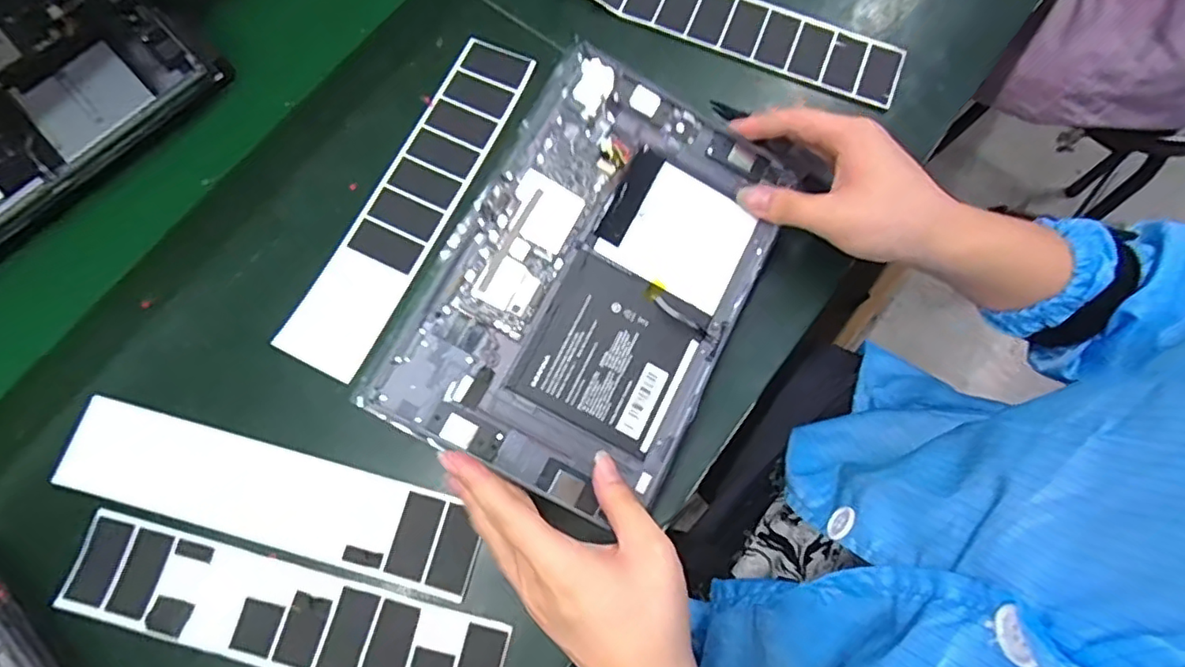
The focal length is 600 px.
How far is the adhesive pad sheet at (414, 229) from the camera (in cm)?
43.2
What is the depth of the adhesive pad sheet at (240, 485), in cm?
38.2
